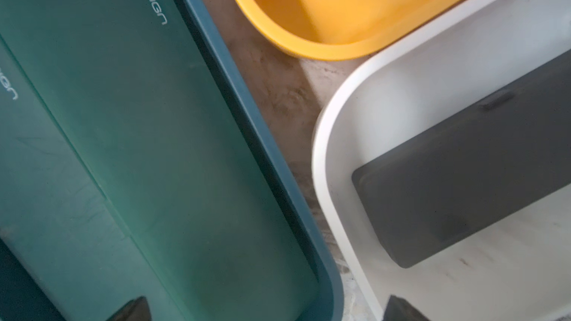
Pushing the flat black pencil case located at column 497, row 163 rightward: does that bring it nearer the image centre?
no
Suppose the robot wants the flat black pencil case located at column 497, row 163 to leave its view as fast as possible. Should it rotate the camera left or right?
left
